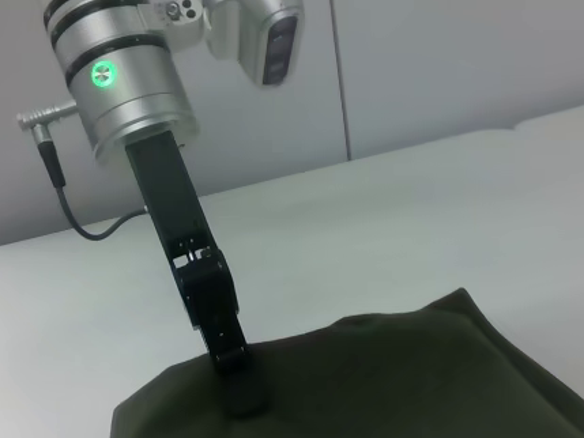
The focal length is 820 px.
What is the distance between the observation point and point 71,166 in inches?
30.67

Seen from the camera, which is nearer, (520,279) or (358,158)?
(520,279)

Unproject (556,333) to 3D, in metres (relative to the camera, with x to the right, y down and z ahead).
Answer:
(0.151, 0.067, 0.484)

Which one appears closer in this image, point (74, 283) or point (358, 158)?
point (74, 283)

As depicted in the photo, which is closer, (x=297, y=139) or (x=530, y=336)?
(x=530, y=336)

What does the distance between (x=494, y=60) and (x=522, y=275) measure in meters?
0.37

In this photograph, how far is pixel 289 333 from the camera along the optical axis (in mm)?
528

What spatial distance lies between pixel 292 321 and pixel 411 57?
39.6 centimetres

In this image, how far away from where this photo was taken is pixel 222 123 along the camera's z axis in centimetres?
81.2

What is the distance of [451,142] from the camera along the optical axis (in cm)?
84.4

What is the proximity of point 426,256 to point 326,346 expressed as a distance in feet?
0.50

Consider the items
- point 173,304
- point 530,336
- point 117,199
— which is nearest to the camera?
point 530,336

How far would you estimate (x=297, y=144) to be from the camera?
842mm

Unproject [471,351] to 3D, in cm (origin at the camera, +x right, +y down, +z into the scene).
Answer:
(9.8, 7.3, 45.7)

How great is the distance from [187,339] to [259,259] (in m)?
0.12

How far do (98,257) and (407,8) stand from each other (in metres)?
0.39

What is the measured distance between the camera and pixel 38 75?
2.434ft

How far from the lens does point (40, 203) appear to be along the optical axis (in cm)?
78.2

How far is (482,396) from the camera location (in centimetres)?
42.4

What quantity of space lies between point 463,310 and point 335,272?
0.12m

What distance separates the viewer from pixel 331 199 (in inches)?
29.33

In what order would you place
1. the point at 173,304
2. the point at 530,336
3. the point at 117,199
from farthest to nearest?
1. the point at 117,199
2. the point at 173,304
3. the point at 530,336

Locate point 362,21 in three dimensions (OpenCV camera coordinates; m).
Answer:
(0.068, -0.191, 0.813)
